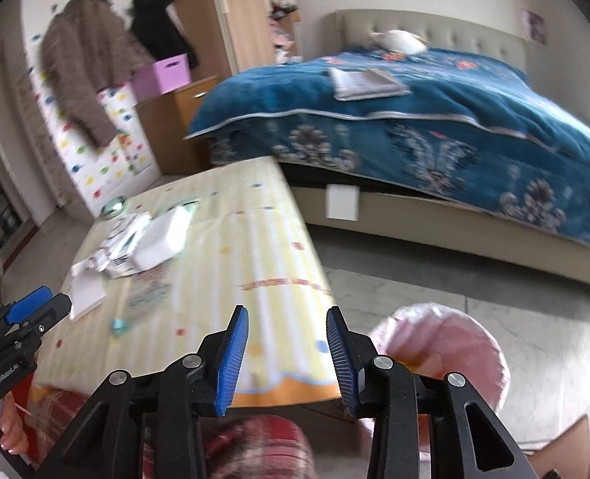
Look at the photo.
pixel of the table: [267, 260]
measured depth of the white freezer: no white freezer visible
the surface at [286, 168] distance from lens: 66.7 cm
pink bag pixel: [443, 342]
